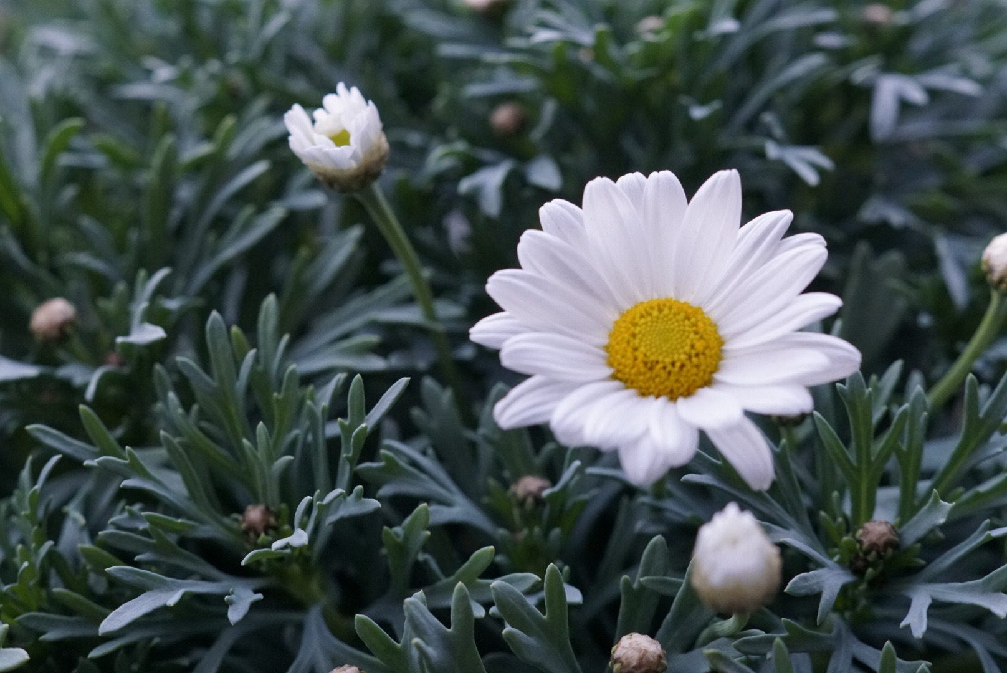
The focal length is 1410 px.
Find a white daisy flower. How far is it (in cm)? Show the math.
Position in the image: (663, 324)
Edges: (480, 321), (857, 352)
Apparent size = sqrt((857 - 480)**2 + (352 - 321)**2) = 378 px
Actual size ~ 4.6 cm
Depth = focal length * actual size / apparent size = 1410 * 4.6 / 378 = 17.2 cm
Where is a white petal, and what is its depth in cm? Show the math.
Position in the image: (789, 361)
Edges: (717, 370), (859, 354)
Apparent size = sqrt((859 - 717)**2 + (370 - 354)**2) = 143 px
Actual size ~ 1.6 cm
Depth = focal length * actual size / apparent size = 1410 * 1.6 / 143 = 15.8 cm
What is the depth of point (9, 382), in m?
0.220
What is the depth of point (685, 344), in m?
0.172
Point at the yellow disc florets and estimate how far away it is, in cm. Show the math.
Position in the image: (665, 349)
Edges: (606, 346), (719, 351)
Apparent size = sqrt((719 - 606)**2 + (351 - 346)**2) = 113 px
Actual size ~ 1.4 cm
Depth = focal length * actual size / apparent size = 1410 * 1.4 / 113 = 17.5 cm
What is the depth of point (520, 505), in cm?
20.0
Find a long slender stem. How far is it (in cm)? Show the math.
Position in the image: (415, 278)
Edges: (371, 184), (463, 411)
Apparent size = sqrt((463 - 371)**2 + (411 - 184)**2) = 245 px
Actual size ~ 3.6 cm
Depth = focal length * actual size / apparent size = 1410 * 3.6 / 245 = 20.7 cm
